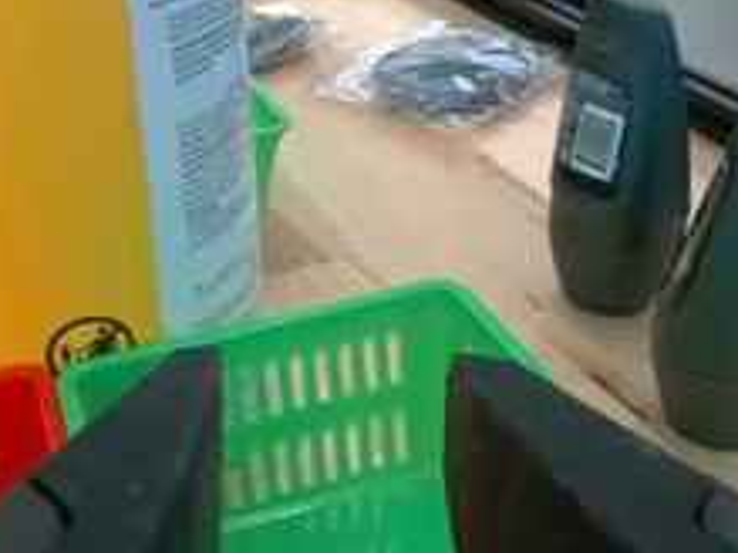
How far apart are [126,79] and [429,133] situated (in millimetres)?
294

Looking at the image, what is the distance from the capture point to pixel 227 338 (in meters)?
0.284

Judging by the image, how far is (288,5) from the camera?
691mm

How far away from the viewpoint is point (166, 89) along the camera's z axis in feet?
0.829

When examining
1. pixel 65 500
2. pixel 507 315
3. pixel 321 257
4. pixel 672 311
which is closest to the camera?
pixel 65 500

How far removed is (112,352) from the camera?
0.278 m

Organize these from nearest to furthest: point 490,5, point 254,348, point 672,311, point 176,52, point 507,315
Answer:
point 176,52 → point 254,348 → point 672,311 → point 507,315 → point 490,5

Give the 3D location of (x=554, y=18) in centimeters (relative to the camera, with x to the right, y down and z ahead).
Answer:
(10.1, -14.4, 61.4)

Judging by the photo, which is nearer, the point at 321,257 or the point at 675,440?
the point at 675,440

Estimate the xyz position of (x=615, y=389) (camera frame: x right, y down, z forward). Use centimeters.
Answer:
(7.6, 3.5, 36.1)

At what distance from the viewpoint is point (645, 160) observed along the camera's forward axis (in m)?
0.358

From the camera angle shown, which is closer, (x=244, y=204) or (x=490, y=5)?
(x=244, y=204)

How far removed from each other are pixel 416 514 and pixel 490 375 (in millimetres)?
217

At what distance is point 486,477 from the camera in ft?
0.309

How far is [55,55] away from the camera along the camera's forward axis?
233 millimetres

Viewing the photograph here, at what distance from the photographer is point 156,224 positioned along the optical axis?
0.269m

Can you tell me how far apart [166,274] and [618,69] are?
162mm

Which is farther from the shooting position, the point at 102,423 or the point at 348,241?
the point at 348,241

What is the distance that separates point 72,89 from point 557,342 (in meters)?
0.203

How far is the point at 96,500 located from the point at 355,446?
244mm

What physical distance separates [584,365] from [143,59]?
192mm

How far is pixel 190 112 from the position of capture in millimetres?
262

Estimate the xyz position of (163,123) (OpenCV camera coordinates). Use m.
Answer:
(-0.050, -0.037, 0.256)
